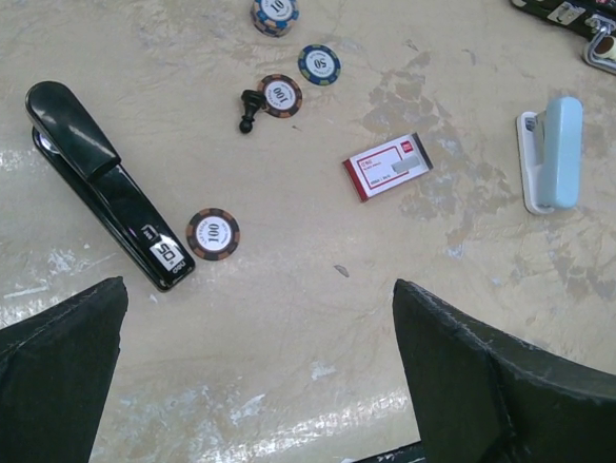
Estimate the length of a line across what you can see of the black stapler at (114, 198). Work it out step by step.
Actual size ≈ 14.3 cm
Edges: (31, 89), (178, 281)
Apparent size = √((178 − 31)² + (281 − 89)²) = 242 px
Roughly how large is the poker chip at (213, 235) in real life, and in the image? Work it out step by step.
Actual size ≈ 4.0 cm
Edges: (213, 208), (213, 261)
Apparent size = 261 − 208 = 53 px
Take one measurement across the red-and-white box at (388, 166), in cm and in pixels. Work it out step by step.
Actual size ≈ 3.7 cm
Edges: (379, 146), (397, 185)
Apparent size = √((397 − 379)² + (185 − 146)²) = 43 px
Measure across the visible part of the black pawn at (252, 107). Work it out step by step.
Actual size ≈ 3.1 cm
Edges: (251, 129), (254, 90)
Apparent size = √((254 − 251)² + (129 − 90)²) = 39 px
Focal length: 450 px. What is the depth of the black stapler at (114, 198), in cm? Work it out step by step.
Distance = focal length × actual size ÷ apparent size = 450 × 14.3 ÷ 242 = 26.6 cm
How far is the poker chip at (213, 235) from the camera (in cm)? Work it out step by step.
Distance = focal length × actual size ÷ apparent size = 450 × 4.0 ÷ 53 = 34.0 cm
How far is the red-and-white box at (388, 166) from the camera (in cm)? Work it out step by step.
Distance = focal length × actual size ÷ apparent size = 450 × 3.7 ÷ 43 = 38.7 cm
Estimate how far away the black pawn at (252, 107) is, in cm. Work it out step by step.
Distance = focal length × actual size ÷ apparent size = 450 × 3.1 ÷ 39 = 35.8 cm
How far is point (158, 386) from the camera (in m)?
0.307
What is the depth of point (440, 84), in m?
0.442
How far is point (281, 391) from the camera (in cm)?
33.0
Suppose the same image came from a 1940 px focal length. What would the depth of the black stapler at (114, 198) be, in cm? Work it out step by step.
Distance = focal length × actual size ÷ apparent size = 1940 × 14.3 ÷ 242 = 114.6 cm
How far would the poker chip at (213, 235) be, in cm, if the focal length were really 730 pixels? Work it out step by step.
Distance = focal length × actual size ÷ apparent size = 730 × 4.0 ÷ 53 = 55.1 cm
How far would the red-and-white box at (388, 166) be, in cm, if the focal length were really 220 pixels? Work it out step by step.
Distance = focal length × actual size ÷ apparent size = 220 × 3.7 ÷ 43 = 18.9 cm
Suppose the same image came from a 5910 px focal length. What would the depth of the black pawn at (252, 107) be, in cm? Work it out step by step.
Distance = focal length × actual size ÷ apparent size = 5910 × 3.1 ÷ 39 = 469.8 cm
